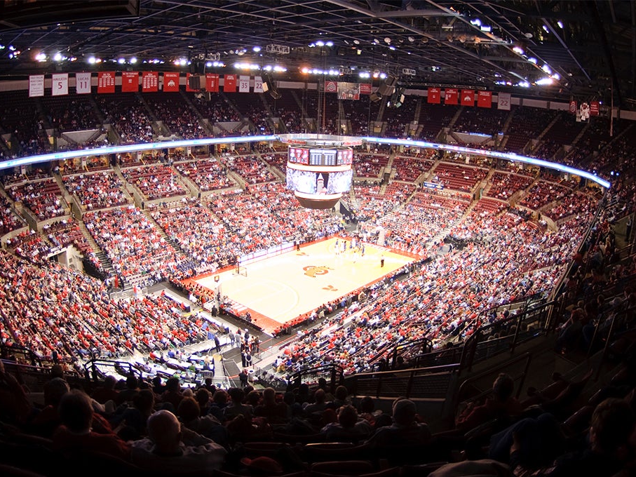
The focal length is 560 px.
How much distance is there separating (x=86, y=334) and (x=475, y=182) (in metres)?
37.8

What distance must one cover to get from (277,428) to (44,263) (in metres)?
27.9

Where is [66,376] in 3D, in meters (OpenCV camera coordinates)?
(-5.53, 3.03, 12.38)

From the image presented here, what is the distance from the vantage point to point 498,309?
17.7 meters

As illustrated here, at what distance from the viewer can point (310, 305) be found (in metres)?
32.9

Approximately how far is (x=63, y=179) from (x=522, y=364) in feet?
126

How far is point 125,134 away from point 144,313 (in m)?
23.0

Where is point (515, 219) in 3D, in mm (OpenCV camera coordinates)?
(15040, -1470, 42192)

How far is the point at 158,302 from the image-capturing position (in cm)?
3009

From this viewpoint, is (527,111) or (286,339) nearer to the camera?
(286,339)

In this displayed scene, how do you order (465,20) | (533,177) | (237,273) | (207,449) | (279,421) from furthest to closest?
(533,177) > (237,273) > (465,20) > (279,421) > (207,449)

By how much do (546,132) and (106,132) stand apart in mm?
37925

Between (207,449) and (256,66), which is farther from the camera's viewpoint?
(256,66)

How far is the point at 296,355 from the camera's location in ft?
77.8

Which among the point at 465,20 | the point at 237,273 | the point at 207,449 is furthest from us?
the point at 237,273

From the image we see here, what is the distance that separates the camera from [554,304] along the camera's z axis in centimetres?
988

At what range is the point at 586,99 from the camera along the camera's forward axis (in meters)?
40.7

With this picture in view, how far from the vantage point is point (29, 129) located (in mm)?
39623

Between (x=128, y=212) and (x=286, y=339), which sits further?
(x=128, y=212)

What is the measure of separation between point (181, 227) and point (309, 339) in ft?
57.6

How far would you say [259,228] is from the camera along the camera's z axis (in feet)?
143

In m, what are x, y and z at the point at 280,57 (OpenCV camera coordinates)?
(-2.98, -14.29, 44.17)

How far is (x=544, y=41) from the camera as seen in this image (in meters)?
21.3
